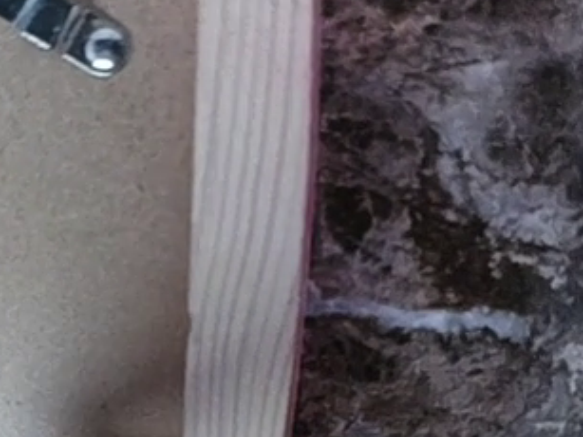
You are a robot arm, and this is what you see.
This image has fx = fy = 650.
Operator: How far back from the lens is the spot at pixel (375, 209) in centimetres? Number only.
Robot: 10.0
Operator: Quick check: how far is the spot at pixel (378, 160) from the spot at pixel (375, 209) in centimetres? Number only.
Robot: 0.8
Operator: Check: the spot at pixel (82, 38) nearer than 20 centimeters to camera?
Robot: Yes
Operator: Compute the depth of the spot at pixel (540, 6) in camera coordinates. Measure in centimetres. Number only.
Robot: 9.2
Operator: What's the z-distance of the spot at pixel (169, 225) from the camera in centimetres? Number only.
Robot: 9.8
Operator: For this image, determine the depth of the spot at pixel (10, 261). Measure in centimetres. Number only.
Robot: 10.1
